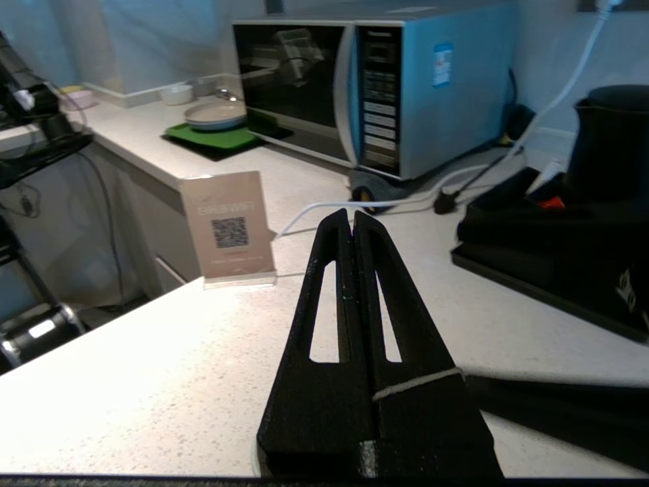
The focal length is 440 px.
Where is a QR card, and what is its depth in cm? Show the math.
Position in the image: (228, 226)
Edge pixels: (191, 234), (266, 219)
Span in pixels = √((266 − 191)² + (234 − 219)²) = 76 px
True span ≈ 10.1 cm
Depth = focal length × true span / span in pixels = 440 × 10.1 / 76 = 58.5 cm
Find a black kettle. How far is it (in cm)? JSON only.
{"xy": [623, 149], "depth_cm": 56.3}
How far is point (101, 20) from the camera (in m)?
1.384
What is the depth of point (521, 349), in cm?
47.2
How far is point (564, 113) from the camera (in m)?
0.852
